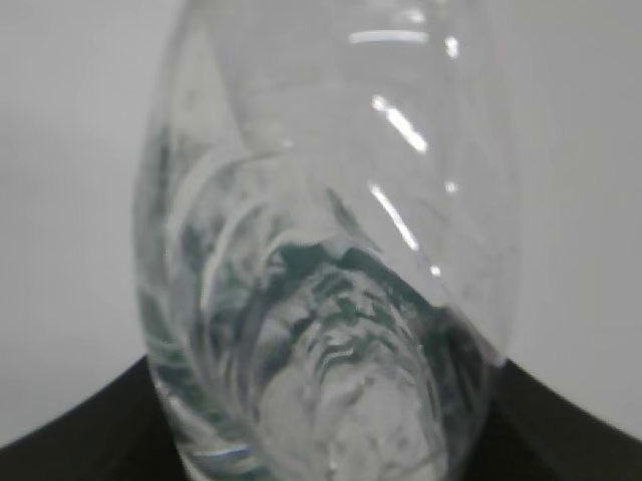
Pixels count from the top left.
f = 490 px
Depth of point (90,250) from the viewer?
12.7 inches.

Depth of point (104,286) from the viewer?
12.5 inches.

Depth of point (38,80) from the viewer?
14.6 inches.

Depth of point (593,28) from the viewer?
14.4 inches.

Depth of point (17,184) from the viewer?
11.7 inches.

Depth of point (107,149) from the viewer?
15.8 inches.

